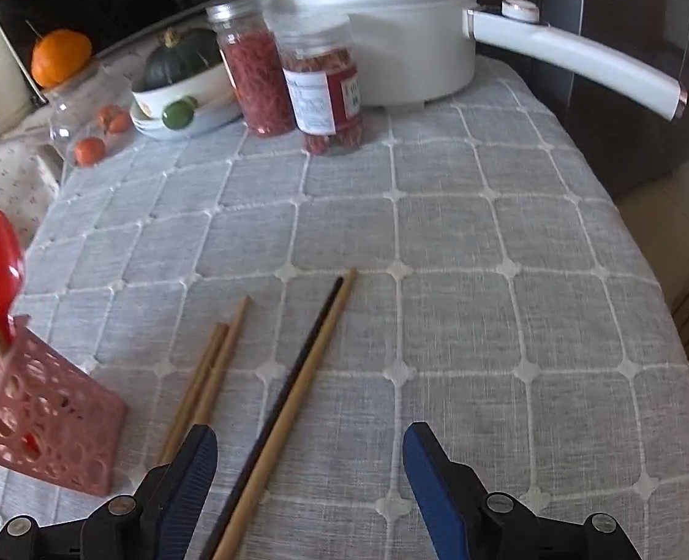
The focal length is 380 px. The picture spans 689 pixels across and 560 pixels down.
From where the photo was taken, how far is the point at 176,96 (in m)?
0.319

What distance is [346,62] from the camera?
0.256 metres

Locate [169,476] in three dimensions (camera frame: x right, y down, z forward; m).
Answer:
(-0.044, 0.049, 0.078)

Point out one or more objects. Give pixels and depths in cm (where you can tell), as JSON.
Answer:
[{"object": "long handle", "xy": [580, 56]}, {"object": "squash", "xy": [179, 59], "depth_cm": 32.4}]

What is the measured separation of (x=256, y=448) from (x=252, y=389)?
0.114 feet

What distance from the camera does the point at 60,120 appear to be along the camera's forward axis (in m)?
0.345

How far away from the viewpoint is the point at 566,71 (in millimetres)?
362

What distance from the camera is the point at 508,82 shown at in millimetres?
367

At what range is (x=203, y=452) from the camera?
0.313ft

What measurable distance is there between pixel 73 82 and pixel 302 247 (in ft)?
1.210

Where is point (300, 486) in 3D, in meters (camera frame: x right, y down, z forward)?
(-0.021, 0.101, 0.164)

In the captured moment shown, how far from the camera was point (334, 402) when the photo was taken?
0.623 ft

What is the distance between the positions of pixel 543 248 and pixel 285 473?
214mm

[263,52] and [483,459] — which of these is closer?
[483,459]

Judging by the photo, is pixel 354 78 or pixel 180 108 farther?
pixel 180 108

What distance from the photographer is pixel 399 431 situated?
17.6 cm

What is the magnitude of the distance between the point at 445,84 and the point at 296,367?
0.988 feet

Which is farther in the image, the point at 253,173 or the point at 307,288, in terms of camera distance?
the point at 253,173
